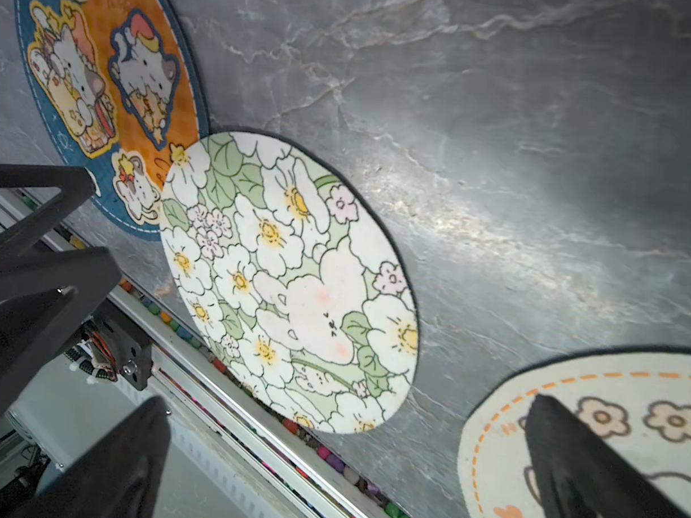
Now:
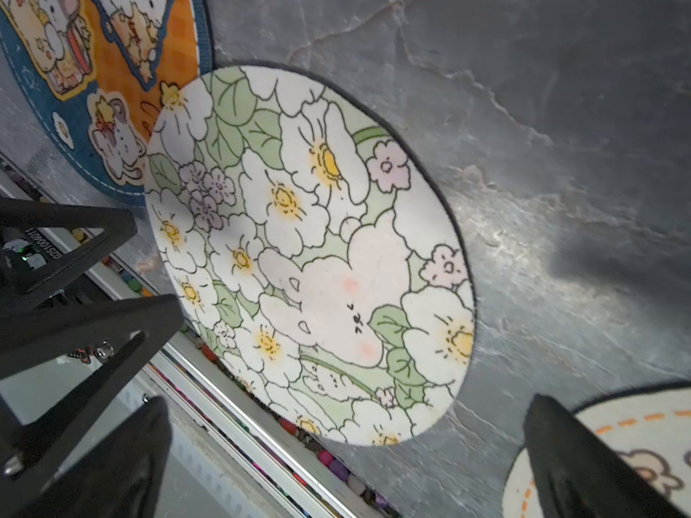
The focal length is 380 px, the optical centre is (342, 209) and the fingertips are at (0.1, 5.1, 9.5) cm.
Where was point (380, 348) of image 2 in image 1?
[351, 348]
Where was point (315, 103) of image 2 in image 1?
[285, 159]
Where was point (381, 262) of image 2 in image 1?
[344, 278]
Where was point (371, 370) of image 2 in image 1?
[346, 367]
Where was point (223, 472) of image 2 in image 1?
[236, 473]
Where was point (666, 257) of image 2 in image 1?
[535, 263]
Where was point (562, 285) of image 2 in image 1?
[472, 288]
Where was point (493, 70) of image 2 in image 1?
[404, 134]
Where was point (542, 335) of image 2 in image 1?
[466, 328]
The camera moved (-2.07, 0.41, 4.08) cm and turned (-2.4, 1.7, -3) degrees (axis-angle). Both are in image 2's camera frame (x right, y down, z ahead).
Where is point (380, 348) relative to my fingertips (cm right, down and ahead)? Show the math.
Same point in image 1: (351, 348)
Lens distortion: small
With the camera's turn undone = (351, 348) rotated by (2.4, -1.7, 3) degrees = (333, 330)
Disparity in x = 333 - 380 = -47 px
Pixels from centre = 333 - 342 = -9 px
Depth = (focal length * move right - pixels from centre * move ahead) / disparity = (380 * (-2.07) - (-9) * 4.08) / (-47) = (-786.6 - (-36.72)) / (-47) = -749.88 / (-47) = 16.0 cm
Right of the camera: about 1.6 cm
Down from the camera: about 5.5 cm
Offset = (right, down, depth) - fingertips = (1.6, 5.5, 16.0) - (0.1, 5.1, 9.5) = (1.5, 0.4, 6.5) cm
Is that point where the fingertips would close? no
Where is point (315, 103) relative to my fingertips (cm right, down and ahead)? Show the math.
Same point in image 1: (285, 159)
Lens distortion: small
With the camera's turn undone = (285, 159) rotated by (2.4, -1.7, 3) degrees = (276, 139)
Disparity in x = 276 - 315 = -39 px
Pixels from centre = 276 - 342 = -66 px
Depth = (focal length * move right - pixels from centre * move ahead) / disparity = (380 * (-2.07) - (-66) * 4.08) / (-39) = (-786.6 - (-269.28)) / (-39) = -517.32 / (-39) = 13.3 cm
Right of the camera: about -1.0 cm
Down from the camera: about -3.4 cm
Offset = (right, down, depth) - fingertips = (-1.0, -3.4, 13.3) - (0.1, 5.1, 9.5) = (-1.1, -8.5, 3.8) cm
Is that point where the fingertips would close? no
